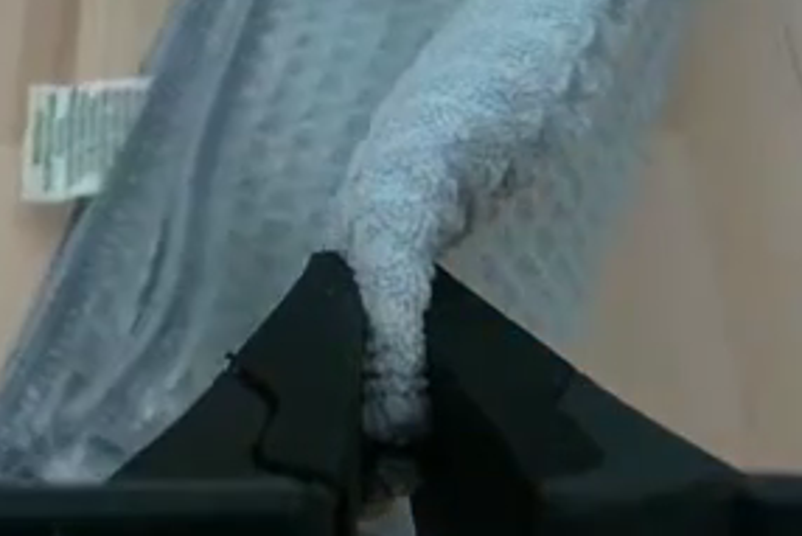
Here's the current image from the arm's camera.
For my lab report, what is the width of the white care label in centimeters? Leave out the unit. 1.8
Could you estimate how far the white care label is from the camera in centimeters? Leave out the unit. 17.2
